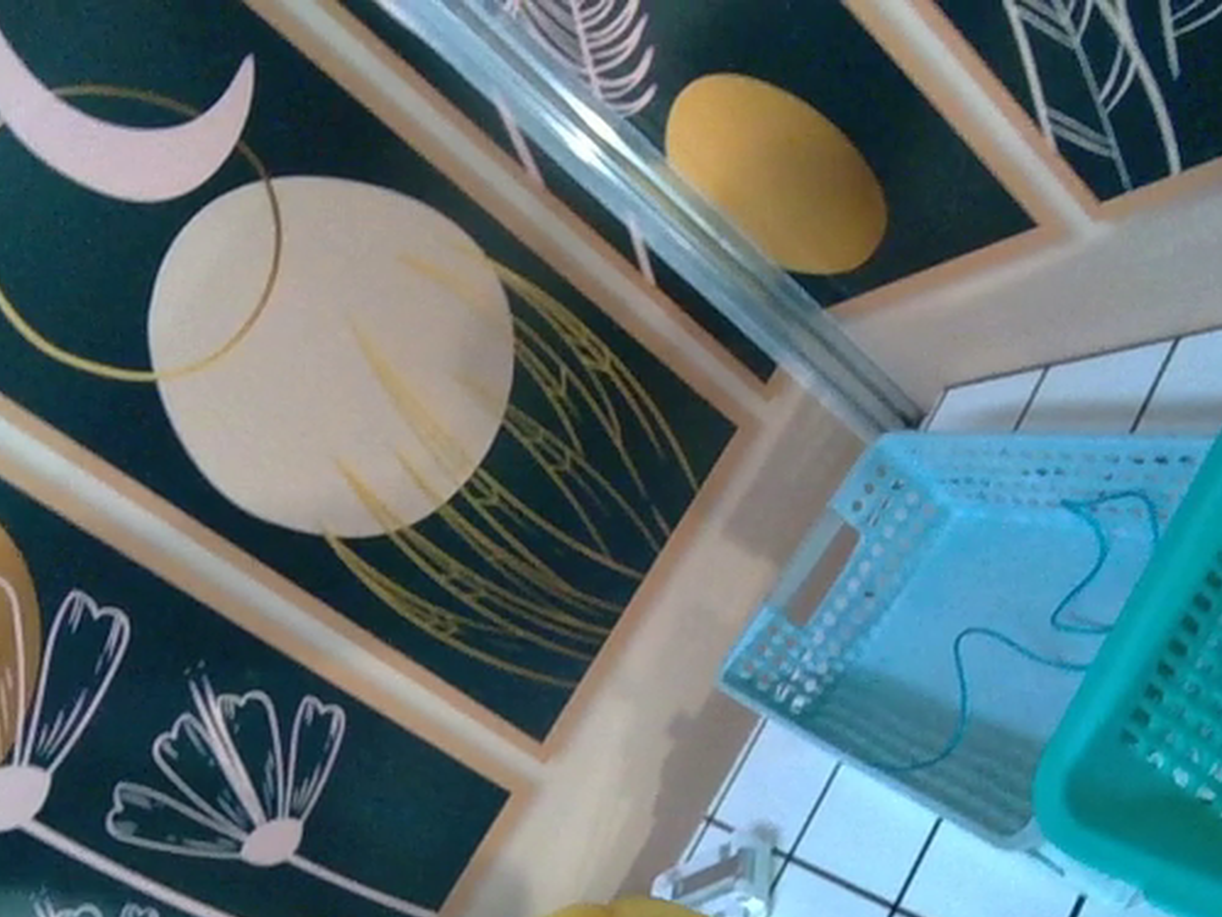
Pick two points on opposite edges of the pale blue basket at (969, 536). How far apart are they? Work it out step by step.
Actual size ≈ 21.4 cm
Edges: (874, 770), (1016, 436)
Size in pixels = √((1016 − 874)² + (770 − 436)²) = 363 px
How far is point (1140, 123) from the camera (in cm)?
49.6
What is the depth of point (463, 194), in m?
0.707
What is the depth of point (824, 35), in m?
0.554
